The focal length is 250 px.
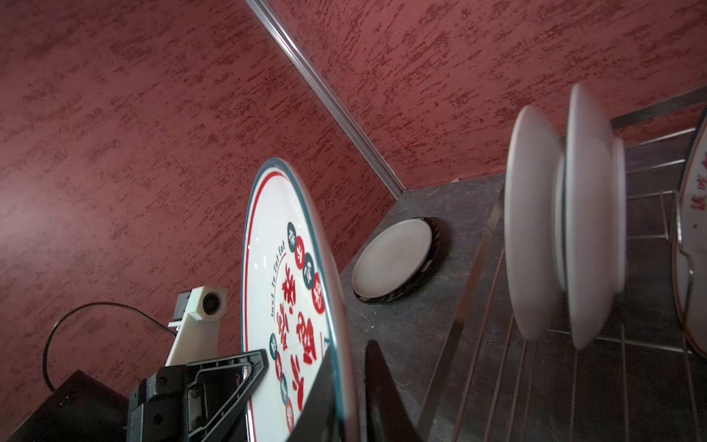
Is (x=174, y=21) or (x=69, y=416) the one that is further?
(x=174, y=21)

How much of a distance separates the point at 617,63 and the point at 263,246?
19.09 inches

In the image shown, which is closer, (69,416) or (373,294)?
(69,416)

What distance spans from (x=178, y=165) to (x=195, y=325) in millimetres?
480

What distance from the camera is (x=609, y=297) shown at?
0.17 meters

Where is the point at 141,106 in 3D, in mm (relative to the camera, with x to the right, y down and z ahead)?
(-478, -233, 570)

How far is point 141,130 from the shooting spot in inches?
22.42

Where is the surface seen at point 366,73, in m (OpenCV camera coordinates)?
(0.043, -0.327, 0.616)

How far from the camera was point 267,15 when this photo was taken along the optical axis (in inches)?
26.83

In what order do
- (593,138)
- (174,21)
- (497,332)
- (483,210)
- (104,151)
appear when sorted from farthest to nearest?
(174,21)
(104,151)
(483,210)
(497,332)
(593,138)

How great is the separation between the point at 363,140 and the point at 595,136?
67.6cm

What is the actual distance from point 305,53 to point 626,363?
32.54 inches

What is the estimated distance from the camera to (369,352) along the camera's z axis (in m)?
0.09

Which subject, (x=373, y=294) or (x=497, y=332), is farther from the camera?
(x=373, y=294)

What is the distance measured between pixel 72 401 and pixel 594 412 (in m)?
0.44

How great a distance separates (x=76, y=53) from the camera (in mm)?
524

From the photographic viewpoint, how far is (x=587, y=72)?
350 mm

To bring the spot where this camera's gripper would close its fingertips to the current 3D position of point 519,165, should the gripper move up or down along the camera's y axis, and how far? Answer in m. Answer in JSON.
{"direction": "up", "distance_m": 0.083}

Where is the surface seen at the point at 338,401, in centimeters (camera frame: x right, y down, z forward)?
(-0.3, 4.8, 6.8)

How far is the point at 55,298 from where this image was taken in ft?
1.65

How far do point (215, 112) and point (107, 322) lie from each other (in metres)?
0.51

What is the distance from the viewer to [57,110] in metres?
0.51

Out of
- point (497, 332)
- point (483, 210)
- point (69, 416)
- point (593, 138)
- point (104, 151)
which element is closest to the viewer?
point (593, 138)

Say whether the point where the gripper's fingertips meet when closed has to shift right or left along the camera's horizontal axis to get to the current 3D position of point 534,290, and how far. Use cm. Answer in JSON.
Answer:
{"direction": "right", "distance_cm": 13.3}

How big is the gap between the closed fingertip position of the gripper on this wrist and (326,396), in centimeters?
2.6

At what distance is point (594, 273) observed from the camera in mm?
148

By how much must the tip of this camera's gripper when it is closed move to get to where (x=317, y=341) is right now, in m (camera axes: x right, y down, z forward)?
(-0.015, 0.007, 0.027)
